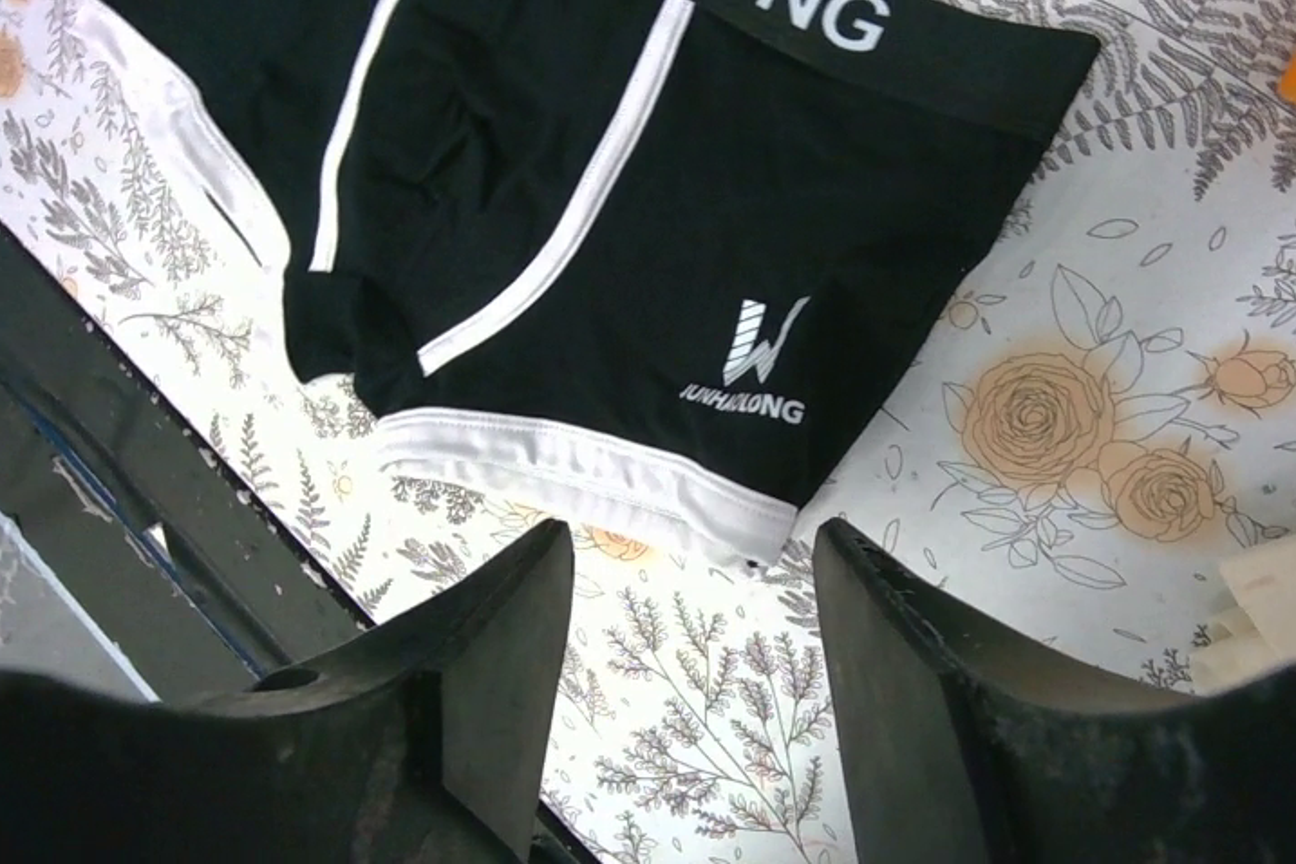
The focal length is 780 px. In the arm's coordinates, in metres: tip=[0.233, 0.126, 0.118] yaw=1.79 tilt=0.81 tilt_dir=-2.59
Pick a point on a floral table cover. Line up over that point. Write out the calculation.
Floral table cover: pixel (1175, 394)
Spot straight below the gripper: (793, 465)
Error right in the picture ≈ 0.104 m
Error up in the picture ≈ 0.021 m
Picture right, in the arm's axes = (cos(yaw), sin(yaw)) = (cos(1.79), sin(1.79)) = (-0.217, 0.976)
Picture up, in the arm's axes = (-sin(yaw), cos(yaw)) = (-0.976, -0.217)
Move = error right × picture right + error up × picture up = 0.104 × (-0.217, 0.976) + 0.021 × (-0.976, -0.217) = (-0.043, 0.097) m
Goal = tip + move = (0.233, 0.126) + (-0.043, 0.097) = (0.190, 0.223) m
Length of the move = √((-0.043)² + 0.097²) = 0.106 m
Lined up to begin with (within 0.02 m)? 0.106 ≥ 0.02, so no
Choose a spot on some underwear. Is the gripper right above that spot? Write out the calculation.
Underwear: pixel (642, 205)
Spot straight below the gripper: (793, 465)
Error right in the picture ≈ -0.054 m
Error up in the picture ≈ 0.081 m
Picture right, in the arm's axes = (cos(yaw), sin(yaw)) = (cos(1.79), sin(1.79)) = (-0.217, 0.976)
Picture up, in the arm's axes = (-sin(yaw), cos(yaw)) = (-0.976, -0.217)
Move = error right × picture right + error up × picture up = -0.054 × (-0.217, 0.976) + 0.081 × (-0.976, -0.217) = (-0.067, -0.070) m
Goal = tip + move = (0.233, 0.126) + (-0.067, -0.070) = (0.166, 0.056) m
Length of the move = √((-0.067)² + (-0.070)²) = 0.097 m
Lined up (within 0.02 m)? 0.097 ≥ 0.02, so no
